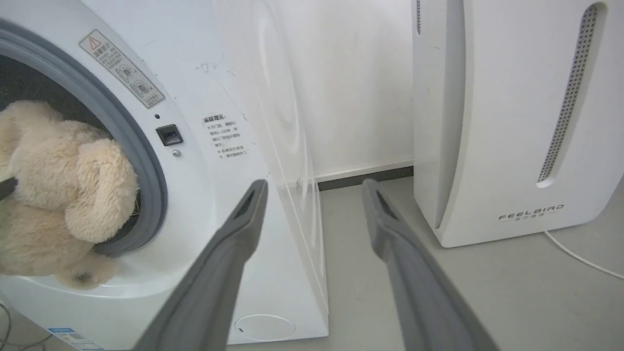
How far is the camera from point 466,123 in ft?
1.347

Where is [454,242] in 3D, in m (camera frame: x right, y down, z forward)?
(0.350, 0.167, 0.584)

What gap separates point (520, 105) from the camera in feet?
1.252

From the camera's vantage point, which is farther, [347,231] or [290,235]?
[347,231]

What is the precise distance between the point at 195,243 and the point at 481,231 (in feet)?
1.991

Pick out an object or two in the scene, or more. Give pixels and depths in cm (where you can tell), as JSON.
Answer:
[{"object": "plain white appliance marked FEELBAIRD", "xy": [516, 122], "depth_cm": 39.7}, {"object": "plush toy", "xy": [64, 195], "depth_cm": 26.1}, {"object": "grey gasket", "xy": [146, 161], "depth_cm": 27.7}, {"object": "white cable", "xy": [580, 256]}]

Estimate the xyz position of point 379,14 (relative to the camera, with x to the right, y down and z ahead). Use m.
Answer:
(0.176, -0.416, 0.614)

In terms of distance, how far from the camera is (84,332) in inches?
18.98

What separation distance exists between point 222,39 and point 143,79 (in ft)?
0.322

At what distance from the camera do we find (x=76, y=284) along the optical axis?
34.5 cm

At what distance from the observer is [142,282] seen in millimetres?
402

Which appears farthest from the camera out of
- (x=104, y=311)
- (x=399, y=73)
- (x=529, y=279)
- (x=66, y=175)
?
(x=399, y=73)

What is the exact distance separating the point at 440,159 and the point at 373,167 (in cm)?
37.1

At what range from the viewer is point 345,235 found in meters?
0.723

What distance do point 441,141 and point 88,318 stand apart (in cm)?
77.5

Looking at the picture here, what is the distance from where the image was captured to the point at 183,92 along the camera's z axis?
218 millimetres

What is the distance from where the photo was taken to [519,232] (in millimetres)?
560

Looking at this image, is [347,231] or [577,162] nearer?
[577,162]
